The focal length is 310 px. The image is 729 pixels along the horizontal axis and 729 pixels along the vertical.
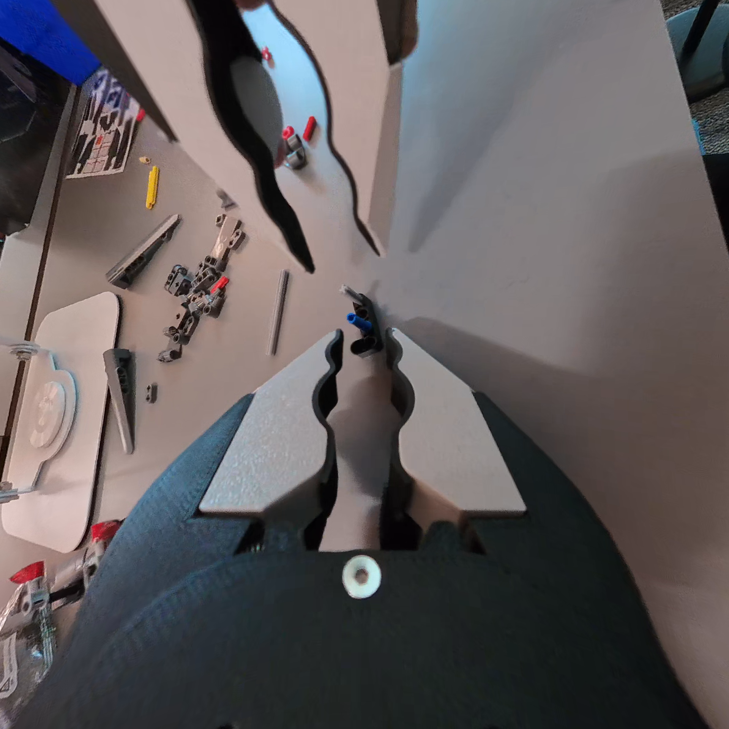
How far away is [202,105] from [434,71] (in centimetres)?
14.5

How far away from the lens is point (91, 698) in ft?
0.125

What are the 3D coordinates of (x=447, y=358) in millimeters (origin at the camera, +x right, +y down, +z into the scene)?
(39, -3, 141)

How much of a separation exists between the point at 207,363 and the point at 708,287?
255 millimetres

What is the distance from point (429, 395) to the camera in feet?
0.304

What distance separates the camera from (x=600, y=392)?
0.114 m

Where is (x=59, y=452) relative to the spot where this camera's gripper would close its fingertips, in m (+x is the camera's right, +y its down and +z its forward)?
(-0.278, 0.096, 0.127)

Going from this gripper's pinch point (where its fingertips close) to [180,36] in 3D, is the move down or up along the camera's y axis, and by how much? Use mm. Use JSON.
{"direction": "up", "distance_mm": 73}

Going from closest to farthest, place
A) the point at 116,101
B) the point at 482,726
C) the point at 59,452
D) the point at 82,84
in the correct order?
the point at 482,726, the point at 59,452, the point at 116,101, the point at 82,84

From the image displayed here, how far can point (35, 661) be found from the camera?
0.225 meters

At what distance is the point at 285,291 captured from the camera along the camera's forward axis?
0.194 meters

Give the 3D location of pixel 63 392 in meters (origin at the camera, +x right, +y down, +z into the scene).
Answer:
(-0.278, 0.026, 0.283)

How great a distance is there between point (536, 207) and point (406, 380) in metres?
0.104

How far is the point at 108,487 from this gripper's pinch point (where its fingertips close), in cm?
25.0

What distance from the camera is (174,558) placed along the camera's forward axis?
55mm

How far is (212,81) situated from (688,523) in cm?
20.1

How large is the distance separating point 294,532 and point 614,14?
0.234m

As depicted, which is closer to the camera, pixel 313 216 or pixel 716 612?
pixel 716 612

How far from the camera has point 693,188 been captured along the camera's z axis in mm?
112

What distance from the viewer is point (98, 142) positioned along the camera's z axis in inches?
14.68

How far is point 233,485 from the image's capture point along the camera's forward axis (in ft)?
0.221

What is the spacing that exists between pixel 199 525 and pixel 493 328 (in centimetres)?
12.6

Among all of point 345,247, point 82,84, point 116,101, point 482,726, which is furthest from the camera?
point 82,84

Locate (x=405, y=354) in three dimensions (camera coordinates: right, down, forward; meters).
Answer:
(0.015, -0.004, 0.112)

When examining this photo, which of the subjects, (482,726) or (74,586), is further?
(74,586)

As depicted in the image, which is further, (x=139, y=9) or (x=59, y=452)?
(x=59, y=452)

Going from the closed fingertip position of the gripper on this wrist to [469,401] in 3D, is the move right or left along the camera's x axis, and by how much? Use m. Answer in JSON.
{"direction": "right", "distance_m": 0.031}
